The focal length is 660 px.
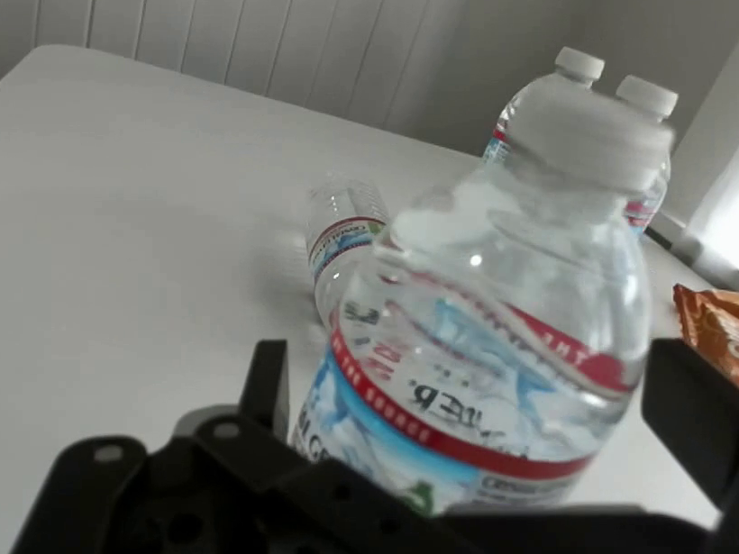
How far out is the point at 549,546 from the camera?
89 millimetres

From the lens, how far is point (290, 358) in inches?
14.82

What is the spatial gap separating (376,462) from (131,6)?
3.487 ft

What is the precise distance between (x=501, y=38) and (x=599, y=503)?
40.56 inches

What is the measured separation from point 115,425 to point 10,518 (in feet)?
0.202

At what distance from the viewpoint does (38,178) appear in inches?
18.13

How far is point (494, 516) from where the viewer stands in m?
0.094

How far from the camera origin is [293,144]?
734 mm

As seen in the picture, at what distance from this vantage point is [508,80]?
1260mm

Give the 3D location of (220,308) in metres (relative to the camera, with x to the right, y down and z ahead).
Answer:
(-0.090, 0.019, 0.397)

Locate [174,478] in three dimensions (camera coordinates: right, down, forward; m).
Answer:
(-0.033, 0.034, 0.109)

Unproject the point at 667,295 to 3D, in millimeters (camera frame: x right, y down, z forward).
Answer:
(324, 20, 736)

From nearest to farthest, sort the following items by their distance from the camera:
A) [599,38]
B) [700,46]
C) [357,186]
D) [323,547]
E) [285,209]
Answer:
[323,547] → [357,186] → [285,209] → [700,46] → [599,38]

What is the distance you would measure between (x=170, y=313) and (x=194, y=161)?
0.821ft

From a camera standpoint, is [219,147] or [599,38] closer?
[219,147]

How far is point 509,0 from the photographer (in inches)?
46.72

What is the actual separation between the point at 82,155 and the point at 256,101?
1.145 feet

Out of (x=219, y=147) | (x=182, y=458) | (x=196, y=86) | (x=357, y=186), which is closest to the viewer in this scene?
(x=182, y=458)

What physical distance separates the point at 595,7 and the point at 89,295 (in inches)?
45.06

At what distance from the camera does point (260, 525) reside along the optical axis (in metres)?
0.097

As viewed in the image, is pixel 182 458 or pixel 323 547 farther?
pixel 182 458

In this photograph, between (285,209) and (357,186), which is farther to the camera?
(285,209)

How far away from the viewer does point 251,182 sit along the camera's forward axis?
59.1 centimetres
